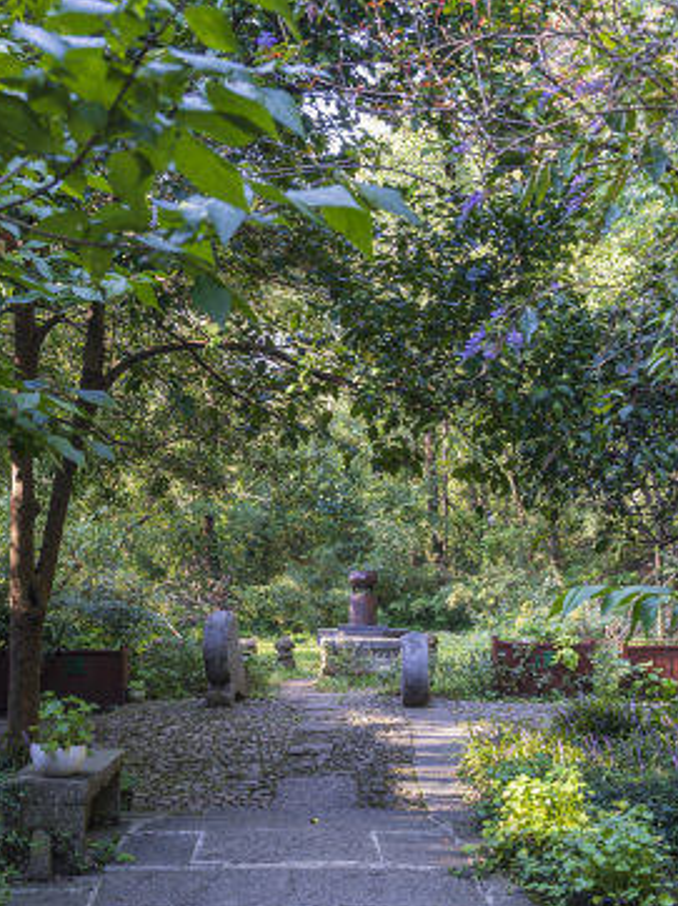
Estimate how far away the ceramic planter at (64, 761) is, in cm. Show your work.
Opposite edges: (29, 752), (91, 755)
Real span: about 32.2 cm
Span in the image = sqrt((91 - 29)^2 + (755 - 752)^2) = 62 px
Focal length: about 1130 px
Distance from the camera = focal length * real span / span in the image = 1130 * 32.2 / 62 = 586.9 cm
